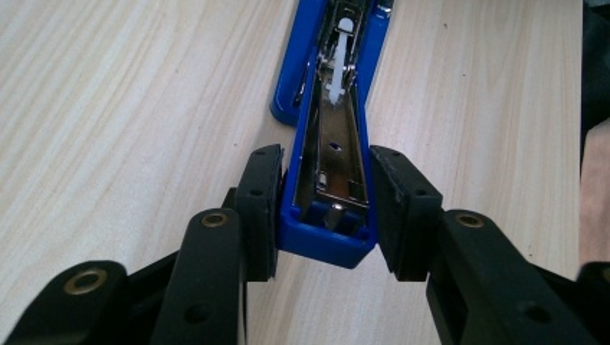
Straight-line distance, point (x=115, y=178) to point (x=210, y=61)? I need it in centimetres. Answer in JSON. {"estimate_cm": 8.1}
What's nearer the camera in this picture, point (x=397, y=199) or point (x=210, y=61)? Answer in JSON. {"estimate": "point (x=397, y=199)"}
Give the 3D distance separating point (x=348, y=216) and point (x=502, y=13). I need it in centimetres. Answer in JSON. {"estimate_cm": 23.3}
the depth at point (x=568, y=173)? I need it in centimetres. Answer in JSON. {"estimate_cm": 19.2}
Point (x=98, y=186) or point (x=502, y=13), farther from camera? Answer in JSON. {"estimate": "point (x=502, y=13)"}
